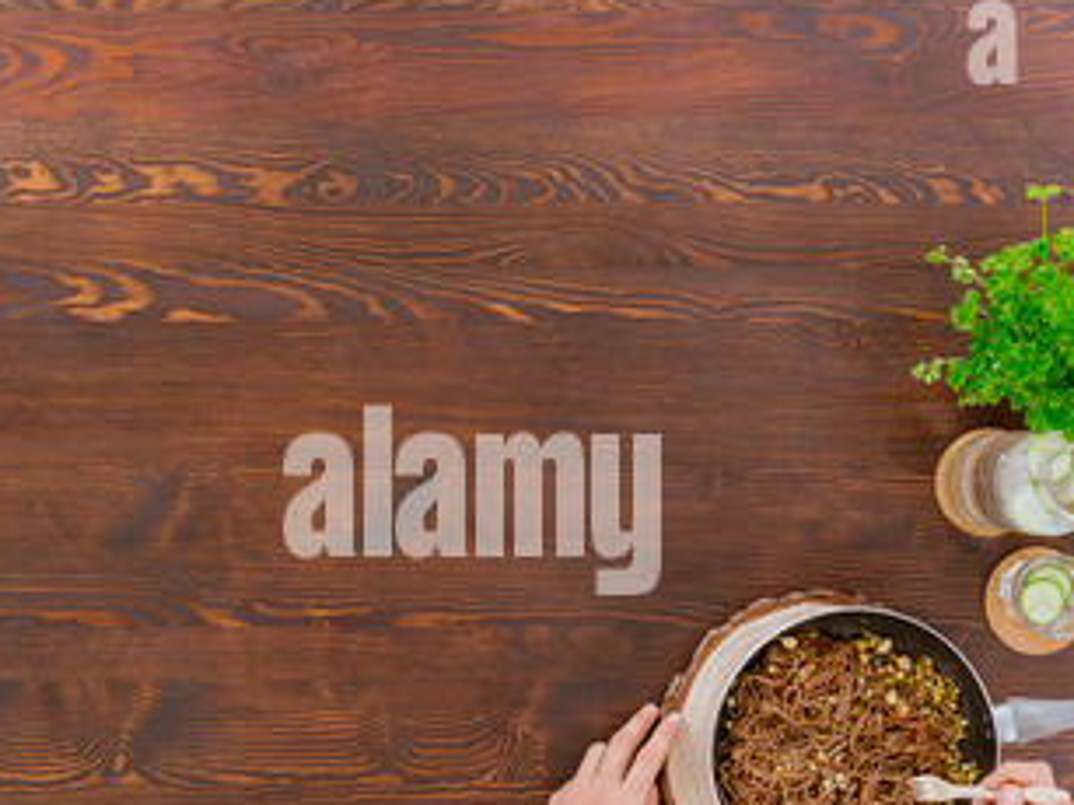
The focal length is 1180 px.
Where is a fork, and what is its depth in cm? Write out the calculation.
Position in the image: (974, 792)
Edge pixels: (911, 789), (1068, 796)
Span in pixels = √((1068 − 911)² + (796 − 789)²) = 157 px
True span ≈ 13.8 cm
Distance = focal length × true span / span in pixels = 1180 × 13.8 / 157 = 103.7 cm
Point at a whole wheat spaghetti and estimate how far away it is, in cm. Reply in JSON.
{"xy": [837, 757], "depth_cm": 104.6}
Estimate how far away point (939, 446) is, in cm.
116.1
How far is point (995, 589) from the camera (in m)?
1.145
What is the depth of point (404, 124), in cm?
119.0
